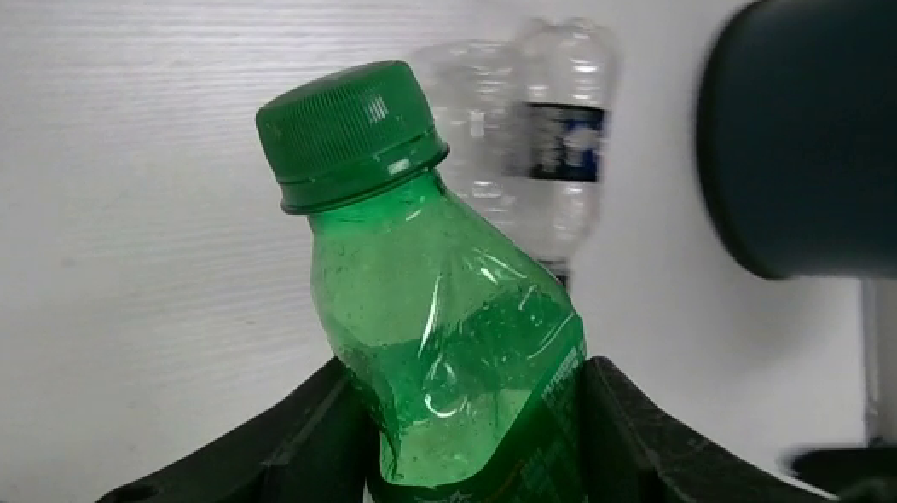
how far and which way, in camera directions (left/right, up/down, forward/back), is the green bottle at pixel (457, 336) from the blue label at pixel (563, 132)? Give it in cm. Roughly is fine. Count right and up and forward as positive.
-4, -9, -24
With the gripper fingers opening to 2 centimeters, is the blue label narrow enough to fit between them? Yes or no?
no
